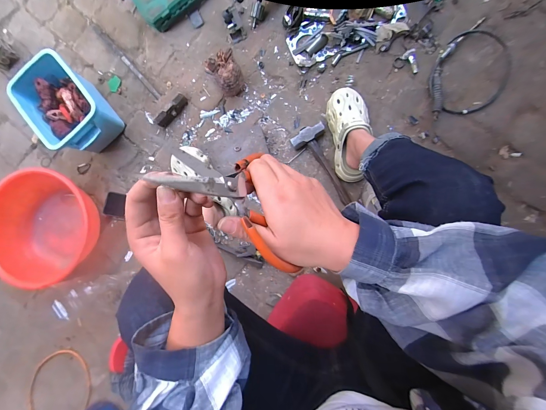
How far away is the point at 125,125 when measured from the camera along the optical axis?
804mm

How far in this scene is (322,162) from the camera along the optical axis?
28.07 inches

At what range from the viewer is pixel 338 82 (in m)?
0.72

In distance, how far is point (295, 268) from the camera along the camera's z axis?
25.0 centimetres

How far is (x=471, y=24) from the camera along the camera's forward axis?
2.097 ft

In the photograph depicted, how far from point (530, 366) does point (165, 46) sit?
1.04 meters

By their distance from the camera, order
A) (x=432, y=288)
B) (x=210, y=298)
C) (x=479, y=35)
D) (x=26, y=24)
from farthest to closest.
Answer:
(x=26, y=24) → (x=479, y=35) → (x=210, y=298) → (x=432, y=288)

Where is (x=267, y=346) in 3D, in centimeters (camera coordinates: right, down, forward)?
(-1.0, 23.3, 40.9)

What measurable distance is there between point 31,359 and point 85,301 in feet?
1.33

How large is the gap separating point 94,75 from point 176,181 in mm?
938

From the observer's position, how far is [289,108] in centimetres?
74.3

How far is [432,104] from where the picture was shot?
657 millimetres

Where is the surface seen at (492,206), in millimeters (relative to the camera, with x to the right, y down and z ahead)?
(232, 2, 265)

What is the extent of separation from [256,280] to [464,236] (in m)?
0.62

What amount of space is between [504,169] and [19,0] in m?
1.61

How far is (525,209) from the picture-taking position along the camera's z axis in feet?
2.02

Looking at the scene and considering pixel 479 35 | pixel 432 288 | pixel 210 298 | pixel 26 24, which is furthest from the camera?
pixel 26 24

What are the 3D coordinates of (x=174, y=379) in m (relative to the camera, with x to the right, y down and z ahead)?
(-0.100, 0.176, 0.250)

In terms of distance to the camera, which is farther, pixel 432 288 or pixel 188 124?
pixel 188 124

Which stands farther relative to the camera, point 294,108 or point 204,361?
point 294,108

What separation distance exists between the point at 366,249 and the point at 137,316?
10.94 inches

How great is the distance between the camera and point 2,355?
87.5cm

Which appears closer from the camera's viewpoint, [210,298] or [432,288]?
[432,288]
